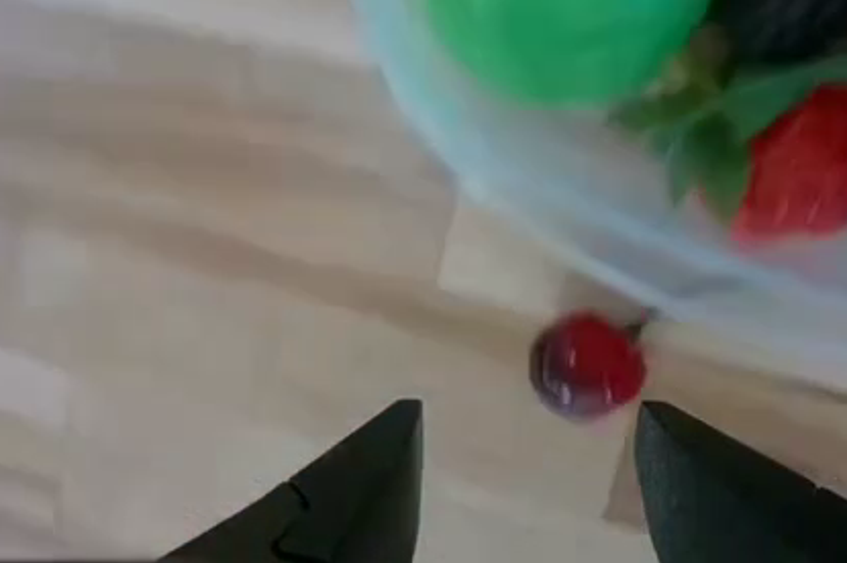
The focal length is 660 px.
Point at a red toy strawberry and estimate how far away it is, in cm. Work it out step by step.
Location: (811, 154)
Endpoints: (790, 235), (828, 87)
Size in pixels = √((828 − 790)² + (235 − 87)²) = 153 px
Actual size ≈ 2.3 cm
Distance = focal length × actual size ÷ size in pixels = 660 × 2.3 ÷ 153 = 9.9 cm
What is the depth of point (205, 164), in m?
0.15
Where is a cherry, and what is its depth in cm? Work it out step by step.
Location: (588, 357)
Endpoints: (531, 366), (645, 366)
Size in pixels = 645 − 531 = 114 px
Actual size ≈ 2.4 cm
Distance = focal length × actual size ÷ size in pixels = 660 × 2.4 ÷ 114 = 13.9 cm
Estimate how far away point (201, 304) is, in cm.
15.6
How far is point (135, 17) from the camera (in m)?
0.15
